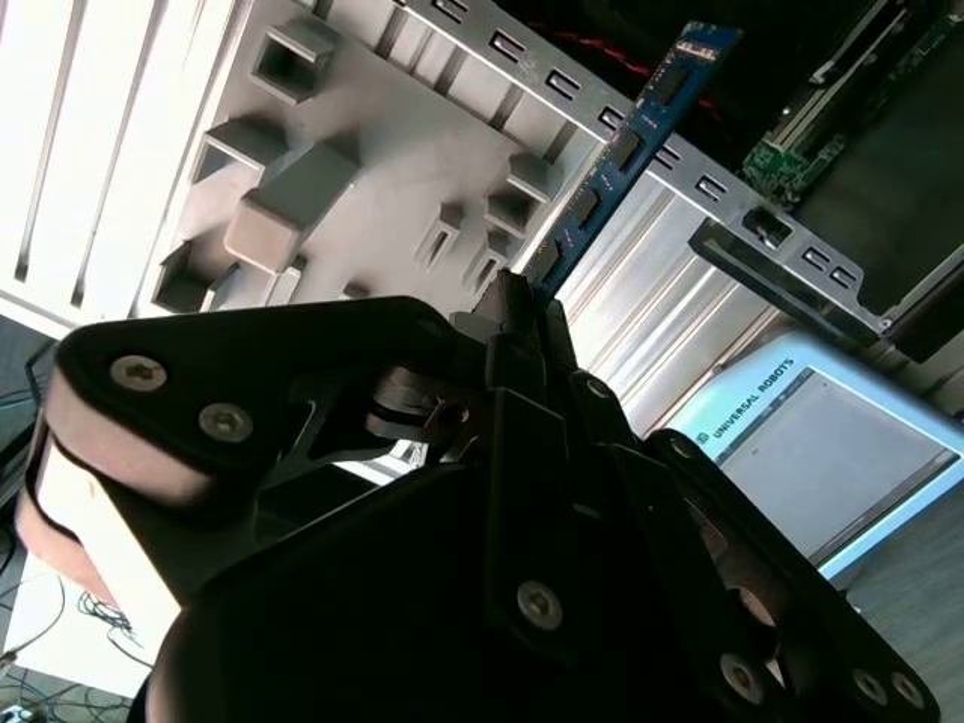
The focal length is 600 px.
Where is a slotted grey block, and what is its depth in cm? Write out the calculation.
Location: (276, 217)
Endpoints: (261, 185), (315, 225)
Span in the image = sqrt((315 - 261)**2 + (225 - 185)**2) = 67 px
Physical span ~ 3.0 cm
Depth = focal length * physical span / span in the image = 600 * 3.0 / 67 = 26.9 cm
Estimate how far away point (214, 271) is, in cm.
41.8
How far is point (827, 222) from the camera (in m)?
0.345
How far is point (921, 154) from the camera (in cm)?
30.6
